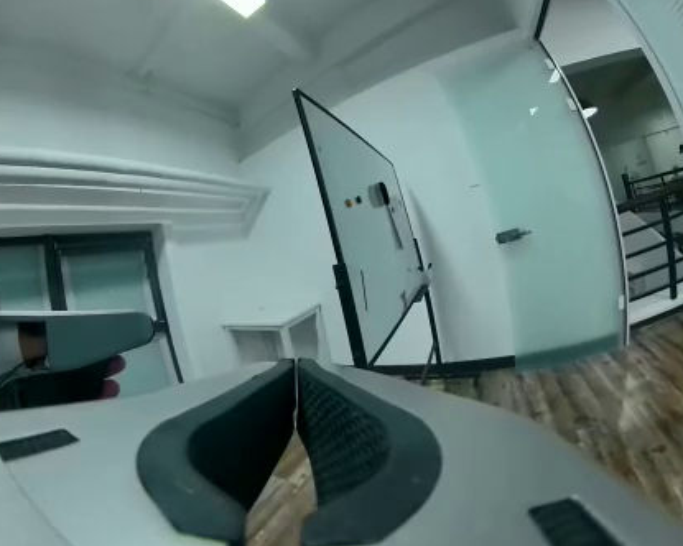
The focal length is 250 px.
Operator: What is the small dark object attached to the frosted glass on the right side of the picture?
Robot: It is a door handle.
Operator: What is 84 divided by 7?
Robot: It's 12.
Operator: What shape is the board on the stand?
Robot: The board is rectangular.
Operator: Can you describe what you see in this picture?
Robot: My view looks past gripper jaws with dark pads into a white-walled room with a tilted-looking whiteboard on a stand, a frosted glass door, a window and a wood-look floor.
Operator: What is the depth value of the point at (x=371, y=127), in feet? Just the number.
Robot: 6.3
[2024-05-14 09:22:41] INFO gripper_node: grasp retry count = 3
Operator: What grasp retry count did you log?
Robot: The logged grasp retry count is 3.
Operator: Depth estimate for the whiteboard seen at (x=367, y=252), please. [feet] Just the number.
Robot: 2.9
Operator: I'd like the distance from the camera to the point at (x=466, y=255). [feet] Just the number.
Robot: 6.0
